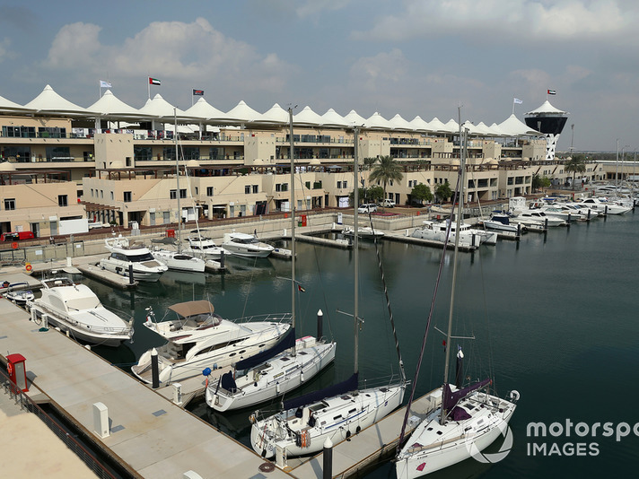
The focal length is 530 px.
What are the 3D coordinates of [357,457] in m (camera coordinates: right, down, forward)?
(1.45, 8.28, 20.05)

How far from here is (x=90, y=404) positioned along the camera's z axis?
73.6 ft

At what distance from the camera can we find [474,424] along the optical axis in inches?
850

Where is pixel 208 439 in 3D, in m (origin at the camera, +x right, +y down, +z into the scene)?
(-4.18, 7.57, 19.93)

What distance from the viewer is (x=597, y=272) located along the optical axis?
5393 cm

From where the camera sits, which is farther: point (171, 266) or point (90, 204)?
point (90, 204)

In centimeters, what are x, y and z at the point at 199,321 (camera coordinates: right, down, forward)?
(-688, 472, 3036)

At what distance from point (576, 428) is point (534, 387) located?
12.3 ft

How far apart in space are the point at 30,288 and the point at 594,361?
41.7 m

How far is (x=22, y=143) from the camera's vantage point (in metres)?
71.2

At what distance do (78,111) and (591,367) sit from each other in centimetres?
7554

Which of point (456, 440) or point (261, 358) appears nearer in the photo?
point (456, 440)

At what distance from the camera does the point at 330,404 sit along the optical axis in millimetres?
22762

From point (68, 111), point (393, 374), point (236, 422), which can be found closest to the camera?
point (236, 422)

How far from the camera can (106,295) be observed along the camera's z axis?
44.9 meters

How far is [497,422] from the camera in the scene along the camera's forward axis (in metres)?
22.0

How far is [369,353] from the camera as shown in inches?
1256

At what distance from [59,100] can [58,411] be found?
69126mm

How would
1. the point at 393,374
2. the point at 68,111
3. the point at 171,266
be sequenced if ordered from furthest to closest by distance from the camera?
the point at 68,111
the point at 171,266
the point at 393,374

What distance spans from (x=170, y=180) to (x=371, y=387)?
4824 cm

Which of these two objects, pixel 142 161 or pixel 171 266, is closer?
pixel 171 266

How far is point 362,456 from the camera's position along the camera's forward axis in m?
20.1

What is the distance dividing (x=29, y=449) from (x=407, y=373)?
18.3 meters
